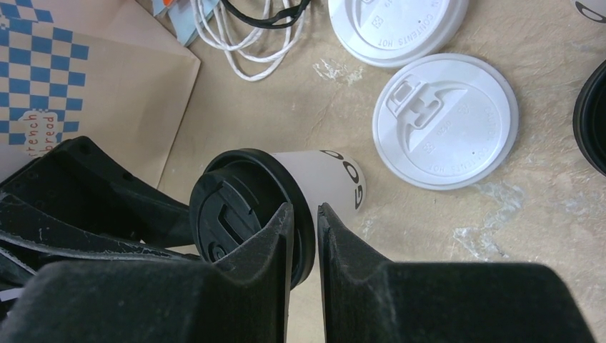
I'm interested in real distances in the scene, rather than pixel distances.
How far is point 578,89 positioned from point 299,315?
0.964 ft

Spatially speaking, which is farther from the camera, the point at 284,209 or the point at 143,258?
the point at 143,258

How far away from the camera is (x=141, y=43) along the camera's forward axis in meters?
0.280

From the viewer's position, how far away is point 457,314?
31 mm

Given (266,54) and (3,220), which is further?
(266,54)

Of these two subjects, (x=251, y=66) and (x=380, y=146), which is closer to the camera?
(x=380, y=146)

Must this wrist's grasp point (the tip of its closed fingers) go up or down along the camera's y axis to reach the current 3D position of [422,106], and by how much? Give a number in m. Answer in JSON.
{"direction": "up", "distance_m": 0.060}

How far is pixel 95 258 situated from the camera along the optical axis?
0.173 meters

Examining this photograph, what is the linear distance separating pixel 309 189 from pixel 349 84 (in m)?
0.112

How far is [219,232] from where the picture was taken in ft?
0.581

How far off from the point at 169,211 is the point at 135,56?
157 millimetres

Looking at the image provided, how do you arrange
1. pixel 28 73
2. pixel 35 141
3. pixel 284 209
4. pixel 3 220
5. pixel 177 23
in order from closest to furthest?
pixel 284 209
pixel 3 220
pixel 28 73
pixel 35 141
pixel 177 23

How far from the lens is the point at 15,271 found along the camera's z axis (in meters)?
0.175

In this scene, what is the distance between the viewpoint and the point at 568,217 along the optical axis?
0.190 meters

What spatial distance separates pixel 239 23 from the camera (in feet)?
0.960

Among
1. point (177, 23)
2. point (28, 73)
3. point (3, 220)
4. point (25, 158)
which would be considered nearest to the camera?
point (3, 220)

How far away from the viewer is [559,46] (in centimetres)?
17.7

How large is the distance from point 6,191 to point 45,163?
1.07 inches

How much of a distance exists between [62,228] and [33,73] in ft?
0.470

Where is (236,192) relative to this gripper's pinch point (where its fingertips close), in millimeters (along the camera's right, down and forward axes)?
(-36, -7, 10)

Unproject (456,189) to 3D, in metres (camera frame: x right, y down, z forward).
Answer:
(0.105, 0.009, 0.221)

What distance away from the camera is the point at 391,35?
0.201 meters

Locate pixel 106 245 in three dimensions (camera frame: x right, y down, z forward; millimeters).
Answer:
(-118, 40, 180)

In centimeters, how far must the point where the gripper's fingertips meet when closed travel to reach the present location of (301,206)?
0.8

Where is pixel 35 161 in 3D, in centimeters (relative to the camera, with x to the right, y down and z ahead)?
(-17.2, -1.0, 19.3)

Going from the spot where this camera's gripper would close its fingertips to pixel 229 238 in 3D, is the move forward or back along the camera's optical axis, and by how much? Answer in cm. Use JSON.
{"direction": "forward", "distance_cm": 2.3}

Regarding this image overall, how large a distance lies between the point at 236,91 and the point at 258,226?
196 millimetres
